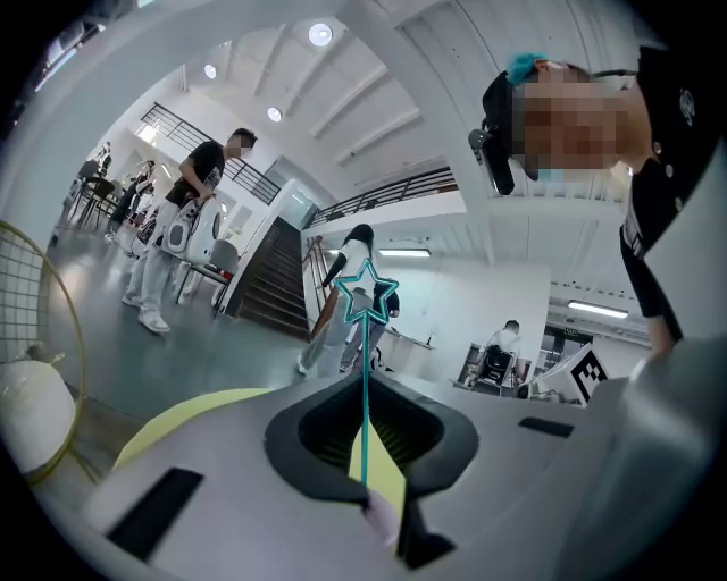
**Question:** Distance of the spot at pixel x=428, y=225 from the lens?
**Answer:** about 7.3 feet

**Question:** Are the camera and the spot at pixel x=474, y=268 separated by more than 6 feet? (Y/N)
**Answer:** Y

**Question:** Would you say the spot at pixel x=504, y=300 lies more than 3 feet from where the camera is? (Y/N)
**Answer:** Y

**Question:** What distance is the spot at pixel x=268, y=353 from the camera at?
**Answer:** about 5.1 feet

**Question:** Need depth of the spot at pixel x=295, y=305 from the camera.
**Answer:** about 9.5 feet

